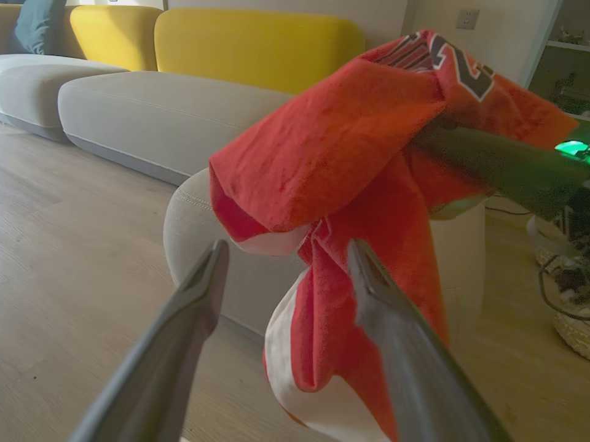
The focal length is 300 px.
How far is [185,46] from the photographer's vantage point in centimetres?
152.1

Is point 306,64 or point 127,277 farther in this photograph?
point 306,64

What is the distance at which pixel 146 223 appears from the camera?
1.033m

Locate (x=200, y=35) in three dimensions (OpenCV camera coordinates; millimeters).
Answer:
(-477, -928, 1460)

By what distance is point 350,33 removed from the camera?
120.0cm

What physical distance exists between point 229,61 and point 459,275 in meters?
1.426

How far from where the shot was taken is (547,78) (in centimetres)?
124.2

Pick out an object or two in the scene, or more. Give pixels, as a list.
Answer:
- garment (335, 135)

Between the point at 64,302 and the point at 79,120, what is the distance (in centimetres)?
90.8

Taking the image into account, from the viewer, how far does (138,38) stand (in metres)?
1.609

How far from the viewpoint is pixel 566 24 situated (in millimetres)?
1173

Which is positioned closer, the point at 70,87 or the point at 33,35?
the point at 70,87

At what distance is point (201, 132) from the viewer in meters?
0.982

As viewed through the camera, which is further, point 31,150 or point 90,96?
point 31,150

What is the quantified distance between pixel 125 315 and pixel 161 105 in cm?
72.0

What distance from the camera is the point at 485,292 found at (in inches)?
35.04

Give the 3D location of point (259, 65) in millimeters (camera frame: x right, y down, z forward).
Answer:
(-168, -720, 1359)

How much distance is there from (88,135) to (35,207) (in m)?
0.402
